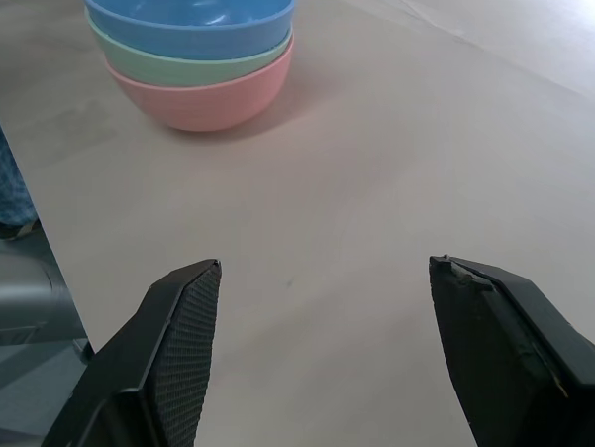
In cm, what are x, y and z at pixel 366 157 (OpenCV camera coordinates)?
(4.9, -4.7, 27.6)

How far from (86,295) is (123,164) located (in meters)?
0.103

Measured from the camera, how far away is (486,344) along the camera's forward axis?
71mm

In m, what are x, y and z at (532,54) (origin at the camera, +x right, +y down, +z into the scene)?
(0.219, -0.159, 0.366)

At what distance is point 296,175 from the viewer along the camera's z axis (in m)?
0.262

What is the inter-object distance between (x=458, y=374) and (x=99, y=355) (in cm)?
6.9

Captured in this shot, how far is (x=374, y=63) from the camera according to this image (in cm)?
35.2

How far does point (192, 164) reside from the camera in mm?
267

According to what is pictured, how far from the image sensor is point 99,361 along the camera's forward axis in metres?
0.060

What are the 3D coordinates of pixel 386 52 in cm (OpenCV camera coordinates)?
(8.3, -16.0, 36.5)

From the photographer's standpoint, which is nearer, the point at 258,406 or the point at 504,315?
the point at 504,315

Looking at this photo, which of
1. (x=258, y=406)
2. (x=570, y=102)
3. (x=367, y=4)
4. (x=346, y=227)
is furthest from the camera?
(x=367, y=4)

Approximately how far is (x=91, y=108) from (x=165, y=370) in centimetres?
31.1

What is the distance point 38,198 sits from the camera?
9.73 inches

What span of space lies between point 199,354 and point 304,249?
0.488ft

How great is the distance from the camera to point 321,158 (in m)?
0.274

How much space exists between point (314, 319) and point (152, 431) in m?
0.138

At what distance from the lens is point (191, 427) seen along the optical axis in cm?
7.3

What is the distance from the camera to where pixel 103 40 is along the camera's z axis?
0.760 feet

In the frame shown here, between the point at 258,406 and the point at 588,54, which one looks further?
the point at 588,54

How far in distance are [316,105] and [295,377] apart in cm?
21.8

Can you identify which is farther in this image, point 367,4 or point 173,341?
point 367,4

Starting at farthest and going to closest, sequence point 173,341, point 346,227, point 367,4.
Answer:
point 367,4
point 346,227
point 173,341
